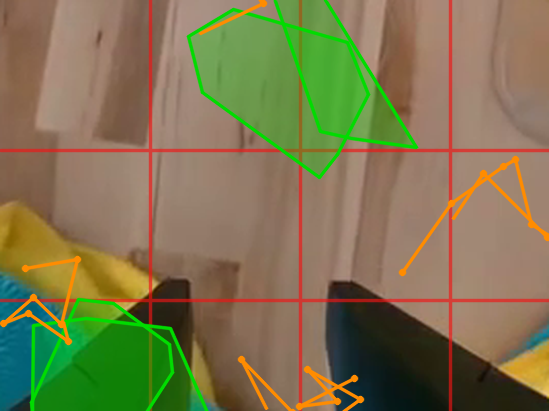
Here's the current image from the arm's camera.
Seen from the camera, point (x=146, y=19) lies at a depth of 0.261 meters.
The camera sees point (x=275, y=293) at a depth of 0.262 meters.
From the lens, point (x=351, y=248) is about 0.268 meters away.
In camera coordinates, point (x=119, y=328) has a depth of 0.083 meters.
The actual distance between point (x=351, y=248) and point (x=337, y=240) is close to 0.007 meters.
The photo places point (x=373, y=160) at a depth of 0.272 meters.
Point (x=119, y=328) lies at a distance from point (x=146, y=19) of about 0.201 meters.
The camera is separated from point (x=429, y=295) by 0.271 meters.
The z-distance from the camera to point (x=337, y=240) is 0.267 meters.
